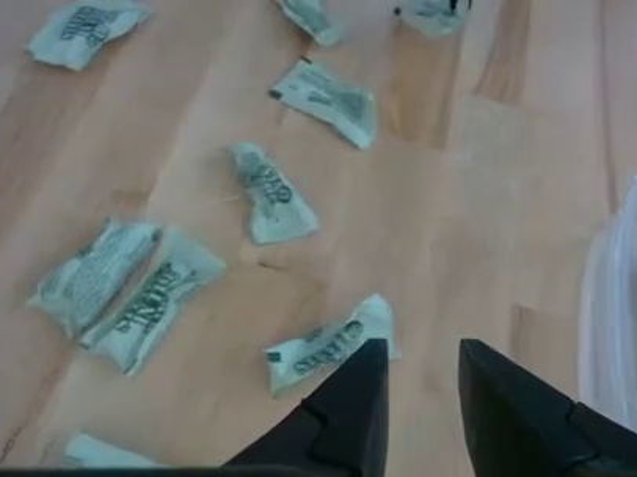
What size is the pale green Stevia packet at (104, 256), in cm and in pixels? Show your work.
Real span ≈ 4.7 cm
Endpoints: (54, 317), (132, 223)
Span in the image = √((132 - 54)² + (317 - 223)²) = 122 px
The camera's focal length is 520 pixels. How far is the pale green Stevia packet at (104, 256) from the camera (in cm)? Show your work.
Distance = focal length × real span / span in the image = 520 × 4.7 / 122 = 20.0 cm
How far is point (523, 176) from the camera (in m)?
0.284
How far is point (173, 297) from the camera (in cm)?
20.5
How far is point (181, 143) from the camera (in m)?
0.245
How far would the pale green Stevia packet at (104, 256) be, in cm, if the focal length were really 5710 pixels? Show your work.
Distance = focal length × real span / span in the image = 5710 × 4.7 / 122 = 220.0 cm
